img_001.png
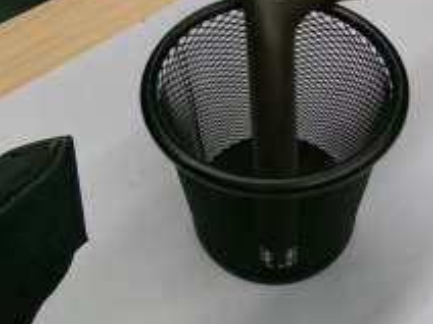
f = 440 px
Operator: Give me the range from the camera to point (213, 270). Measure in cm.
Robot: 21.7 centimetres
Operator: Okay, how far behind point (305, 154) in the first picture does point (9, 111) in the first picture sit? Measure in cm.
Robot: 4.8 centimetres
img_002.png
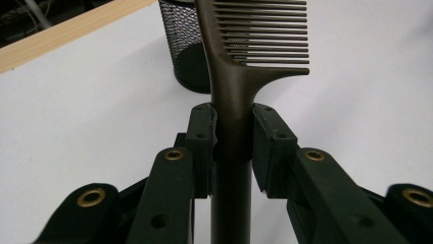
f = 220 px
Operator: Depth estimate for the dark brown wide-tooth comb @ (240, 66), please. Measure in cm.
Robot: 10.1 centimetres
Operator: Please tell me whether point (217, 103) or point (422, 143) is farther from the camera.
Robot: point (422, 143)
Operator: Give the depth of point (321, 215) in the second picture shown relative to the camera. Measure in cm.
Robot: 5.6 centimetres
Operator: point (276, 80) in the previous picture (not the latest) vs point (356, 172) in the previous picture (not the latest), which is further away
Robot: point (276, 80) in the previous picture (not the latest)
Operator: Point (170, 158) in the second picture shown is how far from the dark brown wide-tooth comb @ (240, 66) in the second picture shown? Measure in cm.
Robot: 5.4 centimetres
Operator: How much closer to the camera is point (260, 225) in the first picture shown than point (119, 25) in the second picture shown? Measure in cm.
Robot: 15.4 centimetres
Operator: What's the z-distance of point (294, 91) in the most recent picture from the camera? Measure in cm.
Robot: 23.2 centimetres
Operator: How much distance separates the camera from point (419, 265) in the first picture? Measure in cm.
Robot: 20.4 centimetres
